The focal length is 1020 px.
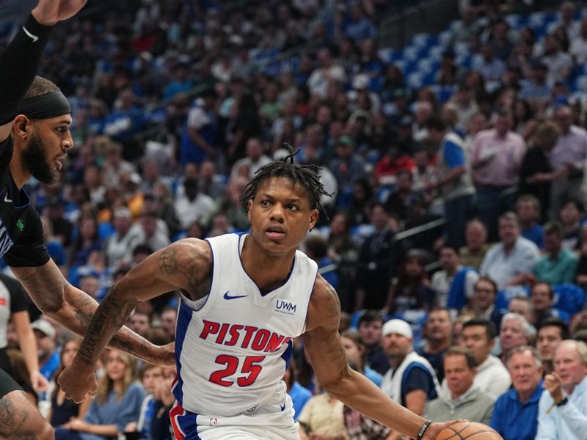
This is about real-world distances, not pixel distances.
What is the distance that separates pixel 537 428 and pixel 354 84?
1005cm

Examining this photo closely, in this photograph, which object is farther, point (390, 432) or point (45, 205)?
point (45, 205)

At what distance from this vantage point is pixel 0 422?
439cm

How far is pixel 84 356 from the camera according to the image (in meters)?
4.73

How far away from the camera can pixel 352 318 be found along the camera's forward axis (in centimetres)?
1214

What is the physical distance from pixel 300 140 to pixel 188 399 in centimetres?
1071

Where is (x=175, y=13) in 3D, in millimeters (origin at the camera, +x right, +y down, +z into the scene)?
(-2675, -4692, 23188)

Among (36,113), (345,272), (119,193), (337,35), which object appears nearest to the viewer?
(36,113)

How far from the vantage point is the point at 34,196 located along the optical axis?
1756 centimetres

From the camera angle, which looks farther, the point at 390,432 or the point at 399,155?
the point at 399,155

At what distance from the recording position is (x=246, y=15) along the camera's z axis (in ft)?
71.6

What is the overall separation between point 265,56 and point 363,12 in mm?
2364

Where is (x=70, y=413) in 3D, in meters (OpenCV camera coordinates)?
(-2.15, 1.86, 9.84)

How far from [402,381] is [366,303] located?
4.01 metres

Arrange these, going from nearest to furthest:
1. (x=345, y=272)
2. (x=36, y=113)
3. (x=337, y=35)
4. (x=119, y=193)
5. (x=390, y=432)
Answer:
(x=36, y=113), (x=390, y=432), (x=345, y=272), (x=119, y=193), (x=337, y=35)

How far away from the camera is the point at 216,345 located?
185 inches

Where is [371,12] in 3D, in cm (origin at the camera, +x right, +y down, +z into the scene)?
(145, -386, 1900)

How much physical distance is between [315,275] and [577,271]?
255 inches

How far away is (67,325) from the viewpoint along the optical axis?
5.41 m

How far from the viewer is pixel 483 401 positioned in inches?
320

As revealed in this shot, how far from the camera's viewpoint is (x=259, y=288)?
15.5 ft

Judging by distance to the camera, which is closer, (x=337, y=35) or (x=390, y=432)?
(x=390, y=432)

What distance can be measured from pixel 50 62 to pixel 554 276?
15197 mm
